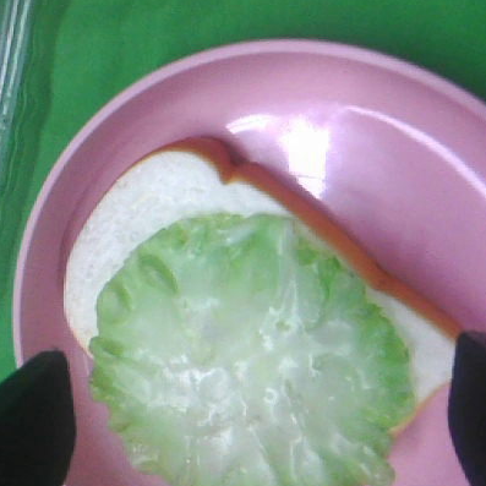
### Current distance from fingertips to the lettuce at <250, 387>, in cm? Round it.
10 centimetres

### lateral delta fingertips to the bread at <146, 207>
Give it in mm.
left: 36 millimetres

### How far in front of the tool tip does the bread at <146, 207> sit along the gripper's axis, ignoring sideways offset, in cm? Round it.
12 centimetres

